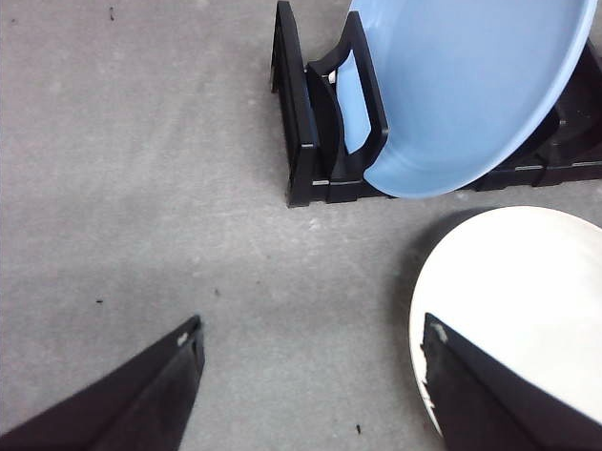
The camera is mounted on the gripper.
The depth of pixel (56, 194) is 31.0 centimeters.
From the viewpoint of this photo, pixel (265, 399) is 27.3 centimeters away.
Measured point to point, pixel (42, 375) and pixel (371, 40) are 32.2 centimeters apart.
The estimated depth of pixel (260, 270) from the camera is 30.6 centimeters.
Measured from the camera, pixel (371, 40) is 33.8 centimeters away.
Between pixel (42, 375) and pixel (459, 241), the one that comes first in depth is pixel (42, 375).
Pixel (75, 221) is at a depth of 30.4 centimeters.
